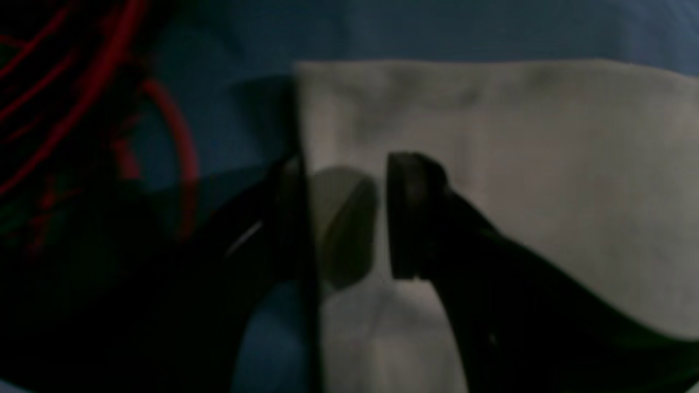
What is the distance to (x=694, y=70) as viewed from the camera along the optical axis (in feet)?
0.523

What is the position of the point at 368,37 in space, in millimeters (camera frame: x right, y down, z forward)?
(6, -68, 124)

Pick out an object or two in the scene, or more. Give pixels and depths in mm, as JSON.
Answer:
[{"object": "T-shirt", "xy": [519, 164], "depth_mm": 144}]

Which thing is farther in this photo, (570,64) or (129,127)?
(570,64)

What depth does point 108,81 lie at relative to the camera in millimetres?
106

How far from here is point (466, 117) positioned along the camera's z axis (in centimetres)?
13.7

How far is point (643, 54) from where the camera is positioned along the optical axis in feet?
0.498

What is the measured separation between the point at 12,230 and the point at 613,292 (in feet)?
0.890

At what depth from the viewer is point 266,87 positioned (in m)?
0.118

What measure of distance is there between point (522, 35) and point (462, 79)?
0.122 ft

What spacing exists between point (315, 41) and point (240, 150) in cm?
5.4

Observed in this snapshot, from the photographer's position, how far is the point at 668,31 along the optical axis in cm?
15.3

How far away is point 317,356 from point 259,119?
0.104 m

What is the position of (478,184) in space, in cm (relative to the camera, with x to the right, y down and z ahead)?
(5.8, -0.7, 14.0)

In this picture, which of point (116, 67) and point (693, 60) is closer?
point (116, 67)

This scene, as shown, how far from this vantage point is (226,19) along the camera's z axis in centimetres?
11.3

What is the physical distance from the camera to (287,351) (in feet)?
0.419

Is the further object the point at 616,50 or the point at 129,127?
the point at 616,50
